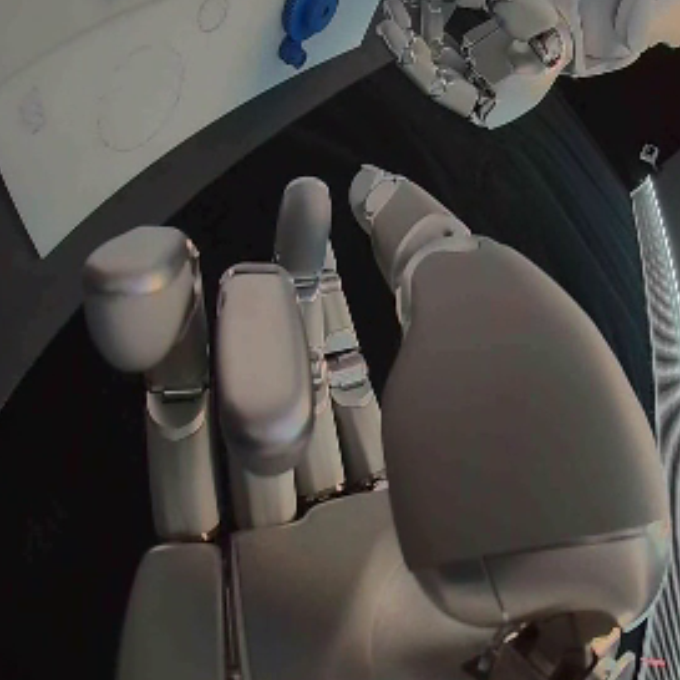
In camera coordinates, the spot at 250,83 has a depth of 23.4 centimetres.
The straight-line distance between the spot at 133,148 and the spot at 262,78 is 11.7 centimetres.
Comparing the spot at 133,148 and the spot at 262,78, the more distant object is the spot at 262,78.
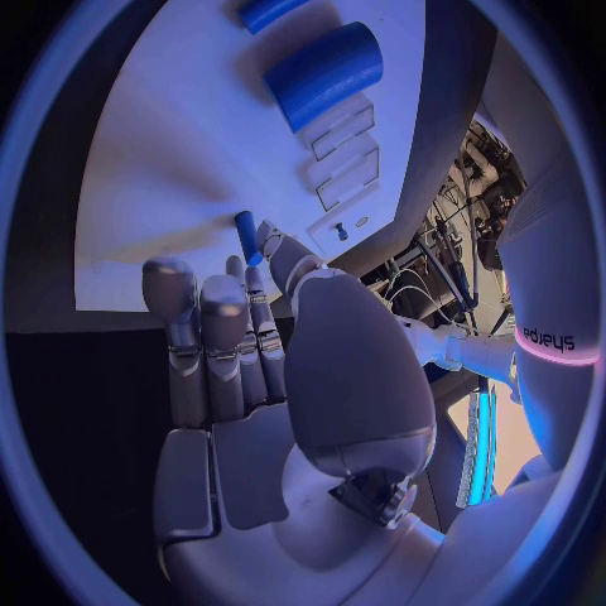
In camera coordinates, the spot at 274,121 has a depth of 8.9 centimetres.
The straight-line distance between the spot at 402,231 and the spot at 159,211 is 53.6 centimetres.
Comparing the spot at 402,231 and the spot at 250,123, the more distant object is the spot at 402,231.
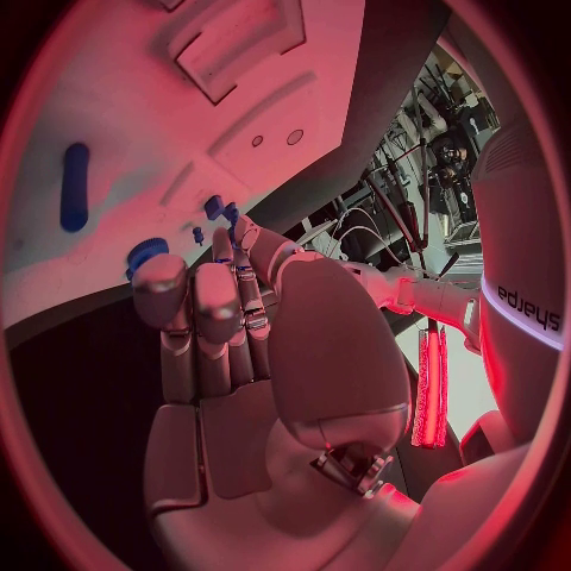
In camera coordinates, the spot at 271,125 has a depth of 12.8 centimetres.
The straight-line distance between the spot at 350,158 and the spot at 271,125 is 28.0 centimetres.
Comparing the spot at 250,177 and the spot at 343,152, the more distant object is the spot at 343,152.
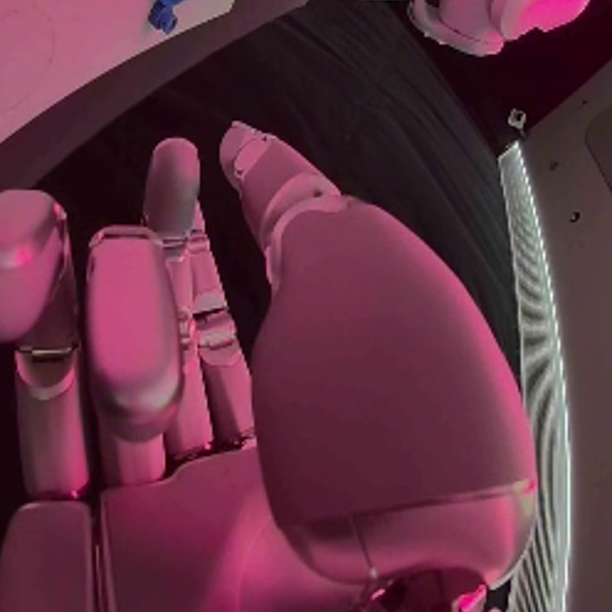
In camera coordinates, the spot at 20,25 has a depth of 11.0 centimetres.
The straight-line distance between the spot at 85,43 and the spot at 18,82 is 5.5 centimetres.
Comparing the spot at 85,43 and the spot at 141,23, the more distant object is the spot at 141,23.
